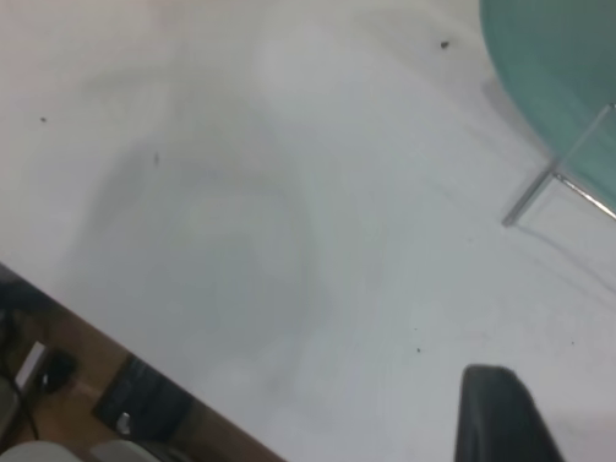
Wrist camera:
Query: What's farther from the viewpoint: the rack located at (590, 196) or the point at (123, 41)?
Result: point at (123, 41)
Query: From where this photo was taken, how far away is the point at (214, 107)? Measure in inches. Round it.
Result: 18
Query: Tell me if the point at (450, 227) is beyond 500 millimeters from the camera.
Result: No.
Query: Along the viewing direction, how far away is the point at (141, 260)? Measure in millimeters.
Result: 430
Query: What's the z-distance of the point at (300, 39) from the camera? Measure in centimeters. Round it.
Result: 44
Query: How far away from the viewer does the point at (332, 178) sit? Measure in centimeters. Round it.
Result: 42
